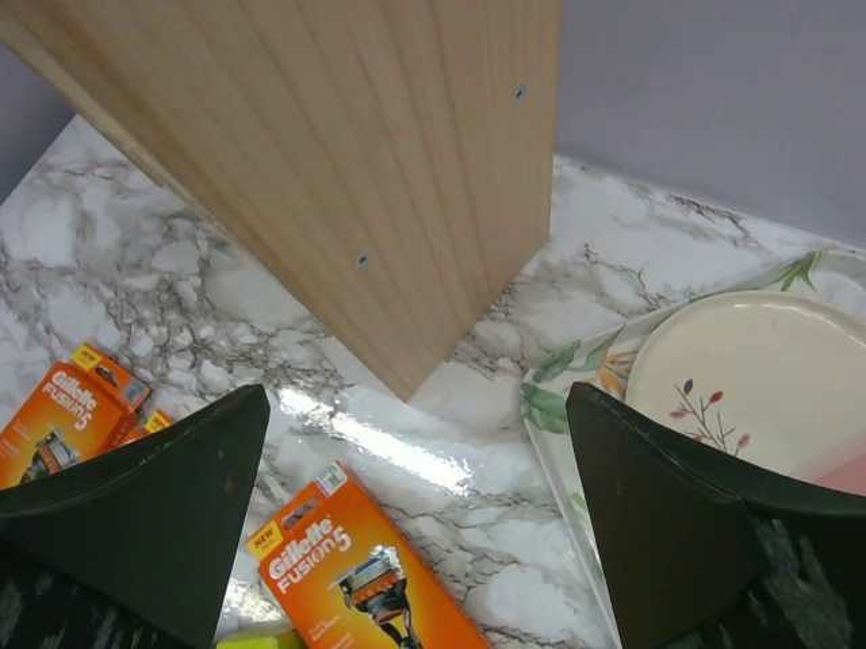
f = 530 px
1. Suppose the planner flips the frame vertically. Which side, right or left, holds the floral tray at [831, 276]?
Right.
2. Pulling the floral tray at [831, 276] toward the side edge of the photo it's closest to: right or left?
Right.
